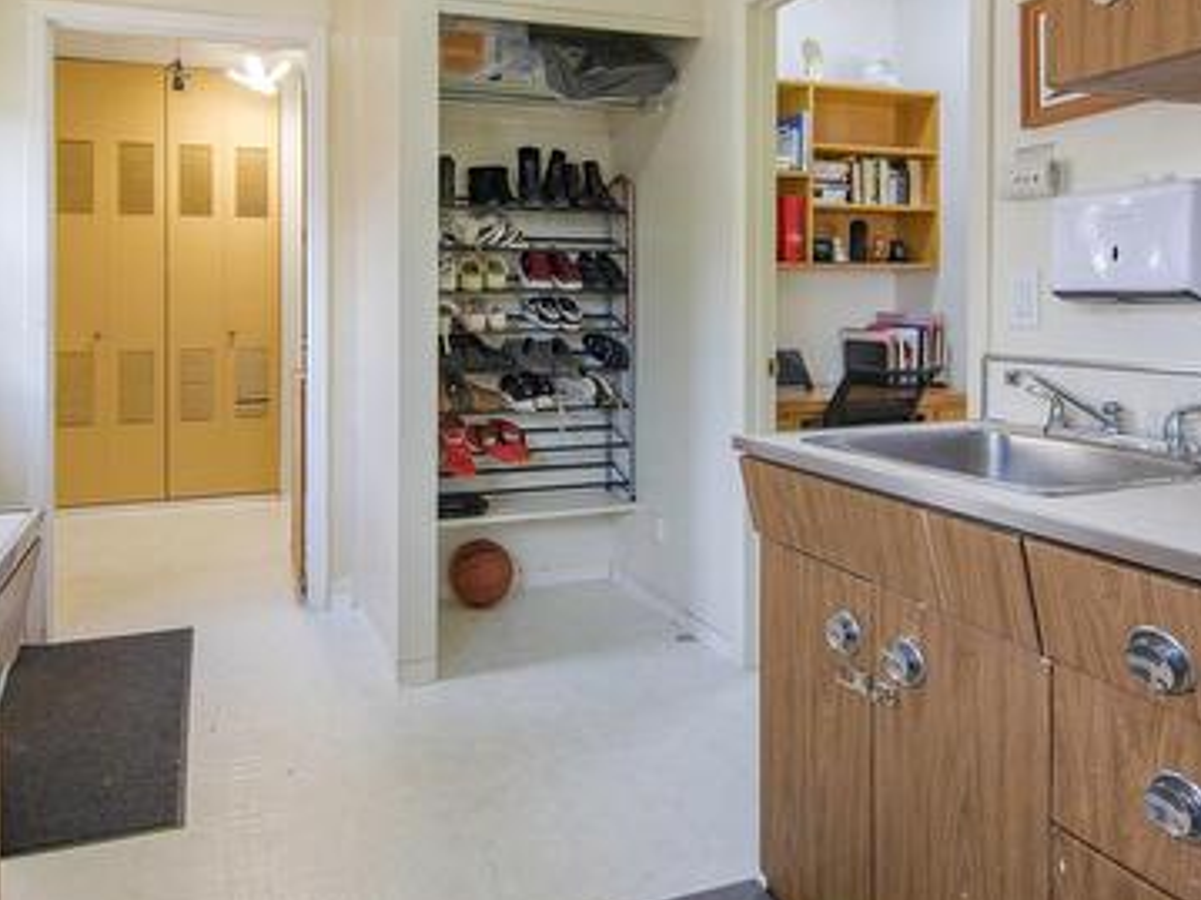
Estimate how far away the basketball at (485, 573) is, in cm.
371.7
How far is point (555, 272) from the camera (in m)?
3.748
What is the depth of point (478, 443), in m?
3.699
